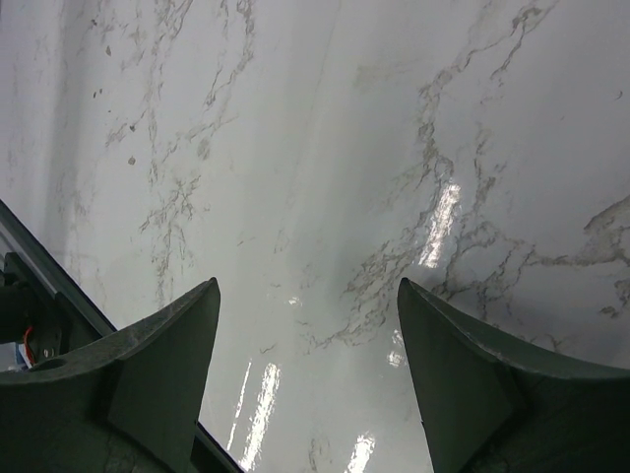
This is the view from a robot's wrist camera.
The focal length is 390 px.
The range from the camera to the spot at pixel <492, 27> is 136 mm.
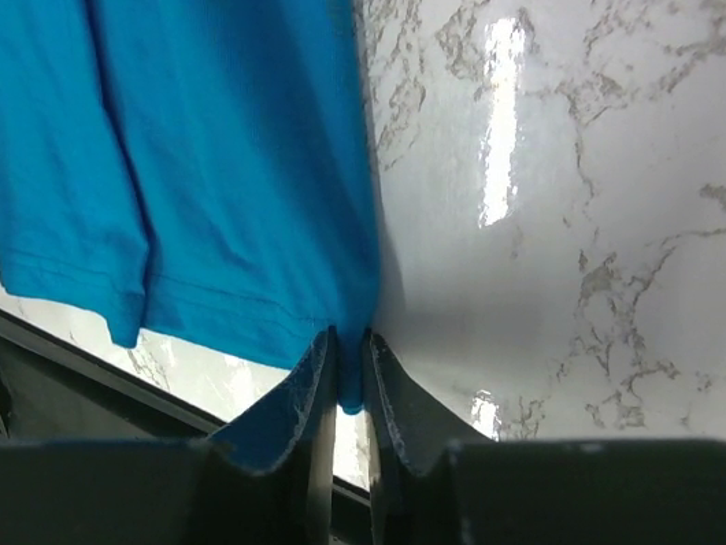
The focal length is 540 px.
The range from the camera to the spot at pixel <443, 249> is 131 mm.
